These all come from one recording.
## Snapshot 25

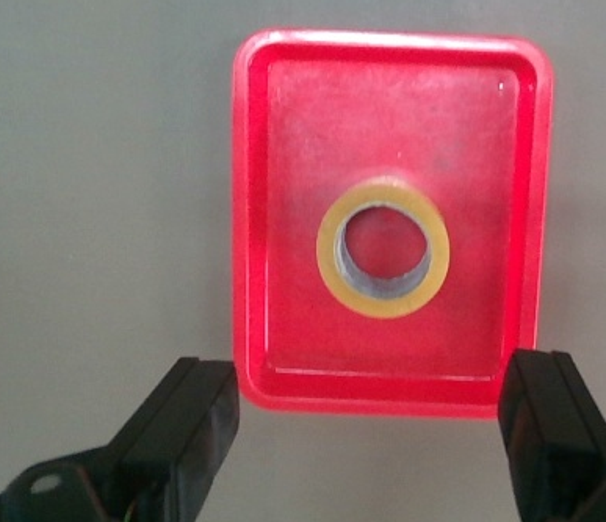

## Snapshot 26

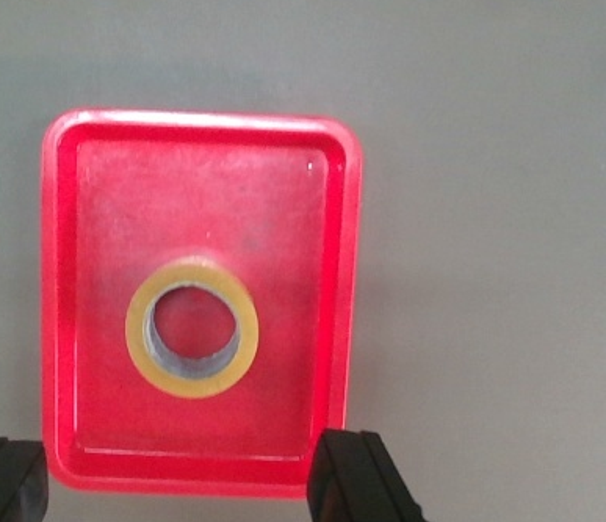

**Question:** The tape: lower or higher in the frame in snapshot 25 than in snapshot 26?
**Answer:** higher

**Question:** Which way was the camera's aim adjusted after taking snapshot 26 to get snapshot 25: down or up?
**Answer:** down

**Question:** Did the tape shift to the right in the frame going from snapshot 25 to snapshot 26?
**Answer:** no

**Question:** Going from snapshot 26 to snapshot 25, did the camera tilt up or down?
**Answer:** down

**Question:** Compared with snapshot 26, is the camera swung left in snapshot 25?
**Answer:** yes

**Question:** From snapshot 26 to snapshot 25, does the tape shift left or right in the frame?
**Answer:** right

